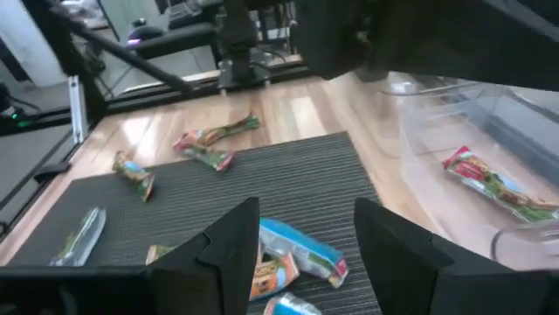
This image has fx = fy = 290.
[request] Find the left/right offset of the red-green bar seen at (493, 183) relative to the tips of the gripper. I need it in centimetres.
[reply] Right: 23.0 centimetres.
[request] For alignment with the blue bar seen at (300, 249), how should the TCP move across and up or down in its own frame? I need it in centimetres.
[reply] Right: 0.8 centimetres, down: 13.0 centimetres.
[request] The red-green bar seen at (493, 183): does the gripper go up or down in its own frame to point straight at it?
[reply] Down.
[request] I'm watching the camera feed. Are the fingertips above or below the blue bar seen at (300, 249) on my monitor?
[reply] Above.
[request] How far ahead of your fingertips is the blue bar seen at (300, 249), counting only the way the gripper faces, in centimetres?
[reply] 14.0 centimetres.
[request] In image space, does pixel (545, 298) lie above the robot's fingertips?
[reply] No.
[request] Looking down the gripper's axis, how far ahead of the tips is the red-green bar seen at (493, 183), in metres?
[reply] 0.195 metres.
